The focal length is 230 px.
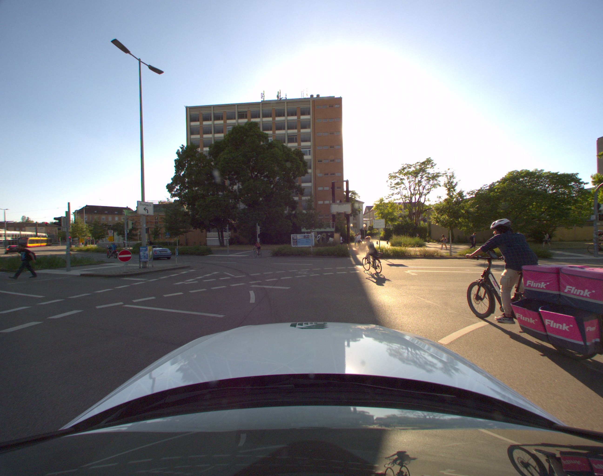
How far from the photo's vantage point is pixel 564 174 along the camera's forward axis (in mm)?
20198

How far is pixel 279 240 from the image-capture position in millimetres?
44921

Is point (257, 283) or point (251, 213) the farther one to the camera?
point (251, 213)

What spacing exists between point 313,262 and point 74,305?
466 inches

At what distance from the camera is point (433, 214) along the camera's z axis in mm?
18910

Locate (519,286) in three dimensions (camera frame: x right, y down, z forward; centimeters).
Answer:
(328, 75, 346)

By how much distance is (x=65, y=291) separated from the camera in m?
7.67

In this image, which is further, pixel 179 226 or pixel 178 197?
pixel 178 197

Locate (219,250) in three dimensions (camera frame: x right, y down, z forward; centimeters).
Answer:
(-1271, 201, 3333)

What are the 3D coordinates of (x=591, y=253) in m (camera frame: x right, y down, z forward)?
(22.58, 1.31, 17.85)

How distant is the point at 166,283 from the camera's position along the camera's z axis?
872 cm

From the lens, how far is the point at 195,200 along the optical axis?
32.1 metres

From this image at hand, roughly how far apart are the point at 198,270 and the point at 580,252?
96.4 ft

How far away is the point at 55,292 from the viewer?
7454mm

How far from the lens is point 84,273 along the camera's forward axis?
11381 millimetres

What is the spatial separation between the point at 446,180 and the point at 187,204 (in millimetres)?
34792

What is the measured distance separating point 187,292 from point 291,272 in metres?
4.98

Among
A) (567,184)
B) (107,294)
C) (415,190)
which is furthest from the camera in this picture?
(415,190)

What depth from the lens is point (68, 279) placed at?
34.1 ft

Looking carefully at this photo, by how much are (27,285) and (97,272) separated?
3.26m

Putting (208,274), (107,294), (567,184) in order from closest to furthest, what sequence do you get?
(107,294)
(208,274)
(567,184)

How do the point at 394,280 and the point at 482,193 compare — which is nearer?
the point at 394,280

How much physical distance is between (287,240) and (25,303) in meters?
34.6
